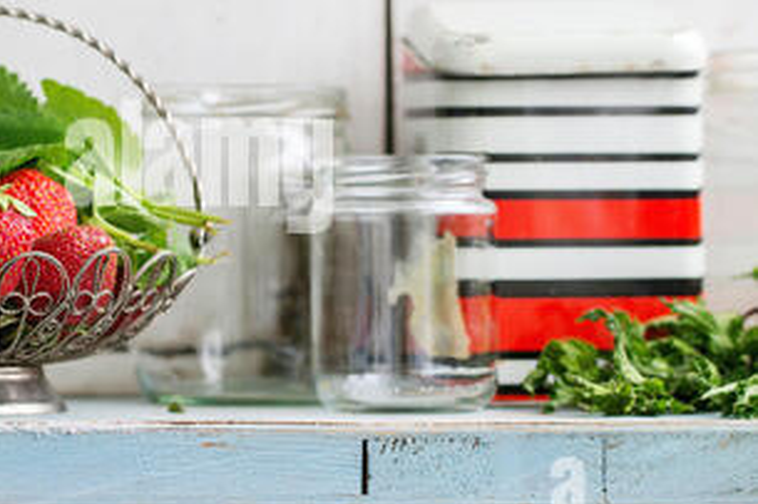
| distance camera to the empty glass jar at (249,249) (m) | 1.00 |
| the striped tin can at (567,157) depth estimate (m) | 0.96 |
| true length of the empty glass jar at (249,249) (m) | 0.14 |
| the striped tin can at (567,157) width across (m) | 0.12 |
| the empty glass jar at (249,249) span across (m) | 0.08 |
